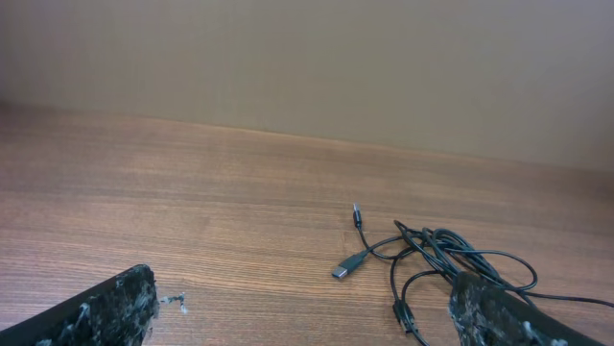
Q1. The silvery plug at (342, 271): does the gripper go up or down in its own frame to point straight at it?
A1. down

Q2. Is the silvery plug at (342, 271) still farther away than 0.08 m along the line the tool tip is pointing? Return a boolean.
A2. true

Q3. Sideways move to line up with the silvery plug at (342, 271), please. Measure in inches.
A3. right: 1.4

